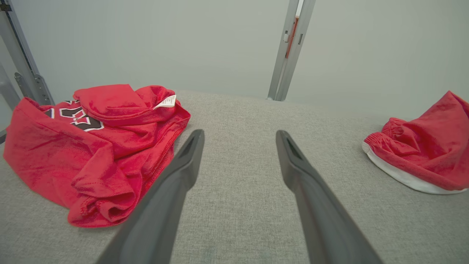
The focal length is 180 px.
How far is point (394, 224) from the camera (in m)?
0.201
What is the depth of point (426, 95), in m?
0.743
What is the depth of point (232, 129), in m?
0.310
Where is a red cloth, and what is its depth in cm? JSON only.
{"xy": [90, 162], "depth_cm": 17.8}
